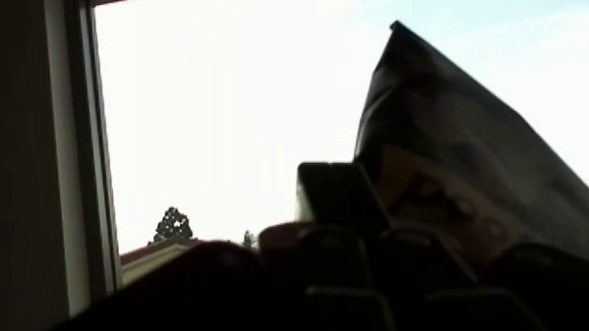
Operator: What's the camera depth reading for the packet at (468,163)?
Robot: Roughly 0.19 meters.
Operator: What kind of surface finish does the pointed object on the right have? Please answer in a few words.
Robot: Glossy, with faint printed markings
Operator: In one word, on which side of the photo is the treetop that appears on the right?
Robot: Left
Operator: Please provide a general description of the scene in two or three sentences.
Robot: The photo looks towards a bright, overexposed sky, with a dark vertical frame along the left side and a treetop and part of a roof beyond it. In the foreground, several dark shapes appear nearly in silhouette along the bottom. A shiny, dark packet with a pointed corner rises on the right.
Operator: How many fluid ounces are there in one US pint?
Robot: There are 16 US fluid ounces in one US pint.
